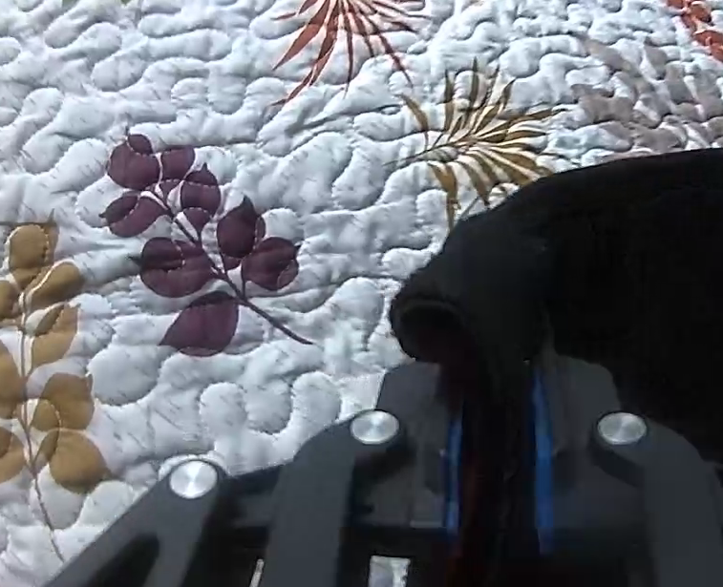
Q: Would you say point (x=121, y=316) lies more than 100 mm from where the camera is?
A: Yes
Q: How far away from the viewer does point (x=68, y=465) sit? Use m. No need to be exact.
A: Maybe 0.17 m.
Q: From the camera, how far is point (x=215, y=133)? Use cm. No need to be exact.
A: Looks like 23 cm.
